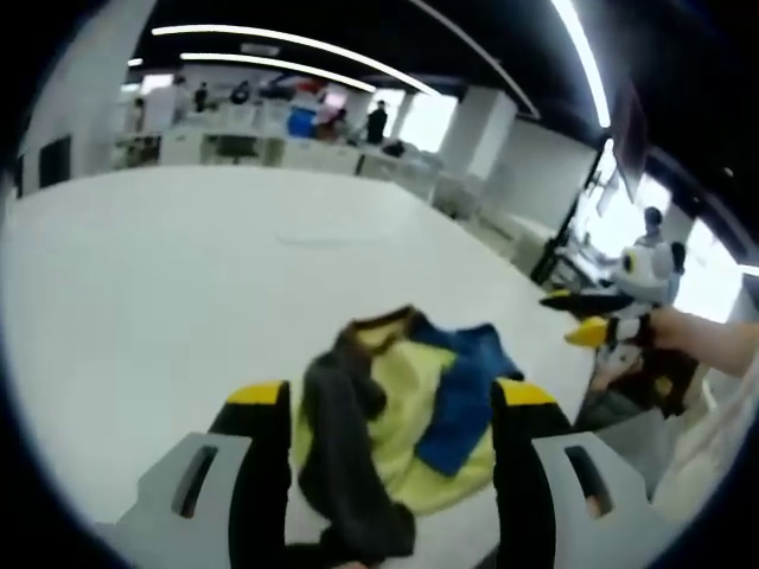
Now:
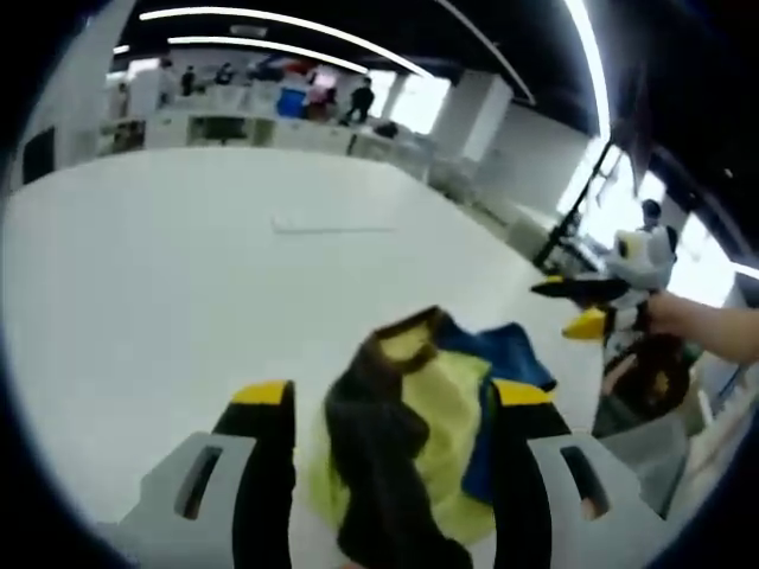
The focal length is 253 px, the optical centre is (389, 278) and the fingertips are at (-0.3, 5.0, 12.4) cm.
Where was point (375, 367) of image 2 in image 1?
[349, 349]
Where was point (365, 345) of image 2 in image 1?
[344, 332]
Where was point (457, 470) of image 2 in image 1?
[408, 435]
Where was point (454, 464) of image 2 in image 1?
[406, 429]
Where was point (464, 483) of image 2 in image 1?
[417, 449]
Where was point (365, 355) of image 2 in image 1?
[343, 340]
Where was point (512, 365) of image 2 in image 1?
[477, 356]
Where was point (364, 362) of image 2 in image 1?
[342, 345]
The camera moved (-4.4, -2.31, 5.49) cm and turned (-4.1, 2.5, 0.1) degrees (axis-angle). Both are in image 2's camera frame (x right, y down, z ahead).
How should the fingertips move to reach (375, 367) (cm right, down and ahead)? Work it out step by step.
Same point in image 1: (349, 349)
Lens distortion: small
Corrected for the turn = (349, 349) rotated by (4.1, -2.5, -0.1) degrees = (338, 330)
Disparity in x = 338 - 375 = -37 px
Pixels from centre = 338 - 389 = -51 px
Depth = (focal length * move right - pixels from centre * move ahead) / disparity = (253 * (-4.4) - (-51) * 5.49) / (-37) = (-1113.2 - (-279.99)) / (-37) = -833.21 / (-37) = 22.5 cm
Right of the camera: about -1.3 cm
Down from the camera: about 8.3 cm
From the fingertips = (right, down, depth) - fingertips = (-1.3, 8.3, 22.5) - (-0.3, 5.0, 12.4) = (-1.0, 3.3, 10.1) cm
Between the fingers? no
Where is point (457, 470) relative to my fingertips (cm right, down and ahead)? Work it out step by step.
Same point in image 1: (408, 435)
Lens distortion: too large to triangulate
Depth by eye: about 15.1 cm
Right of the camera: about 5.4 cm
Down from the camera: about 15.1 cm
From the fingertips = (right, down, depth) - fingertips = (5.4, 15.1, 15.1) - (-0.3, 5.0, 12.4) = (5.7, 10.1, 2.7) cm
Between the fingers? no
